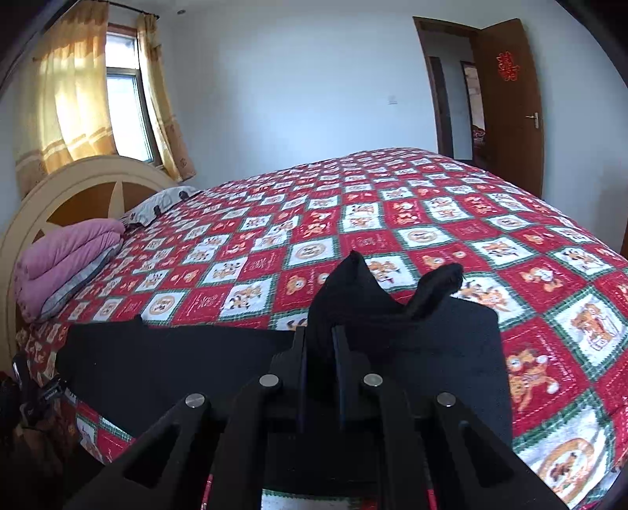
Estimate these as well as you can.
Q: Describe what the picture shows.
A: A black garment lies on a bed with a red patterned patchwork cover, with folded pink bedding near the headboard, a curtained window and an open brown door behind, and dark gripper parts in the foreground.
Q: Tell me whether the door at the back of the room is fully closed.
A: No, it's open.
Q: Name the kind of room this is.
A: A bedroom.
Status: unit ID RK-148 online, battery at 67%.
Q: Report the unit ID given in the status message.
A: RK-148
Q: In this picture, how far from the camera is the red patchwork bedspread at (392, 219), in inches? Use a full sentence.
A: The camera is separated from the red patchwork bedspread at (392, 219) by 17.8 inches.
